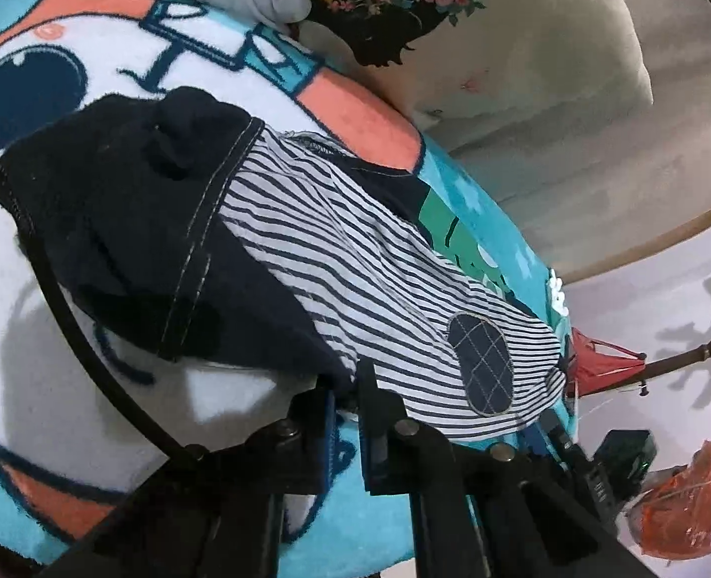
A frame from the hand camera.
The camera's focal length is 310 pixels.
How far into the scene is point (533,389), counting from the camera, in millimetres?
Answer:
Approximately 256 millimetres.
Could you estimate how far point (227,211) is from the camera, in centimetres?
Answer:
Approximately 11.4 centimetres.
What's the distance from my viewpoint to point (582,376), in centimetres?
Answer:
Approximately 64.0 centimetres.
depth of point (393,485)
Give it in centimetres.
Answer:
Approximately 6.5 centimetres.
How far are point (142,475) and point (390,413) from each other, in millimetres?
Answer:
Approximately 94 millimetres.
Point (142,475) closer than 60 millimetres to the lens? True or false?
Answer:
False.
